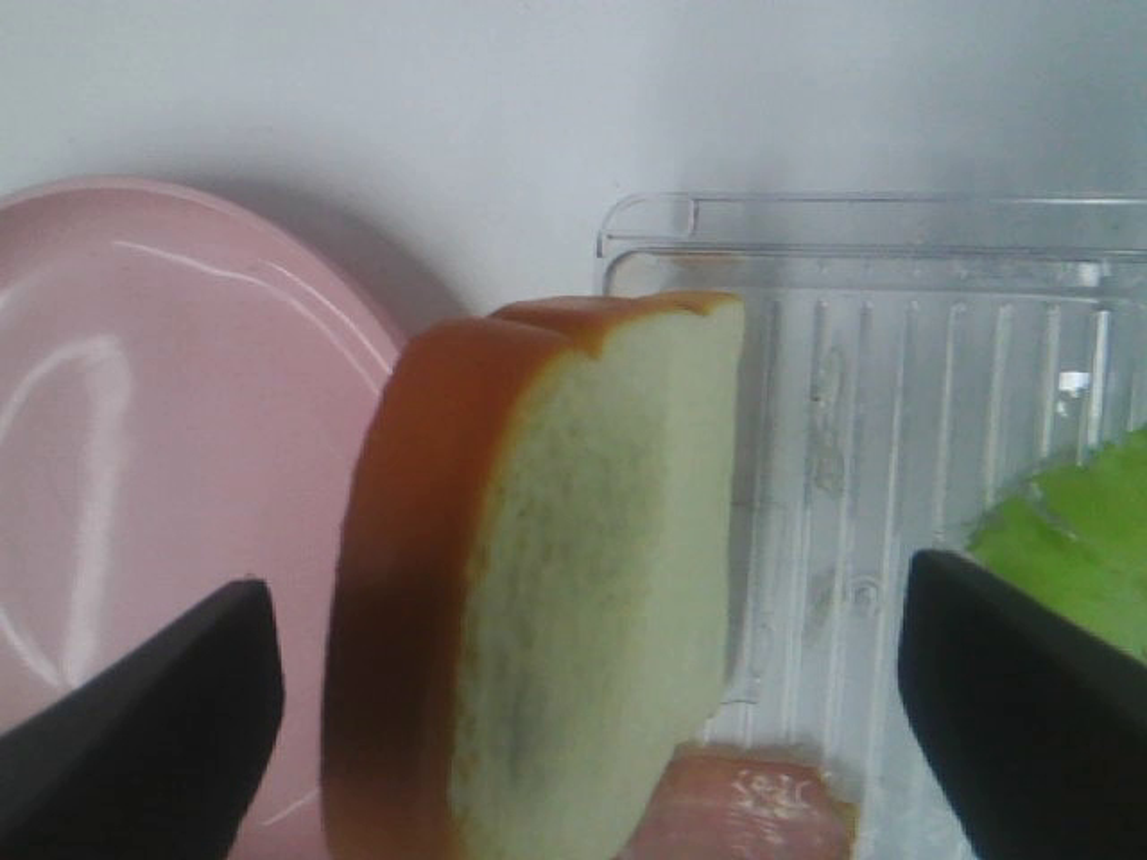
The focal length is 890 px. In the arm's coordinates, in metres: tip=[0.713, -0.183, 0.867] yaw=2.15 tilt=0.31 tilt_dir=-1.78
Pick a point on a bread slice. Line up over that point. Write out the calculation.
Bread slice: pixel (531, 613)
Spot straight below the gripper: (599, 582)
Offset right in the picture ≈ -0.007 m
Offset up in the picture ≈ 0.000 m
Picture right, in the arm's axes = (cos(yaw), sin(yaw)) = (cos(2.15), sin(2.15)) = (-0.547, 0.837)
Picture up, in the arm's axes = (-sin(yaw), cos(yaw)) = (-0.837, -0.547)
Move = offset right · picture right + offset up · picture up = -0.007 · (-0.547, 0.837) + 0.000 · (-0.837, -0.547) = (0.004, -0.006) m
New position = tip + move = (0.713, -0.183) + (0.004, -0.006) = (0.717, -0.189) m
Length of the move = √(0.004² + (-0.006)²) = 0.007 m
Lined up before moving (within 0.02 m)? 0.007 < 0.02, so yes
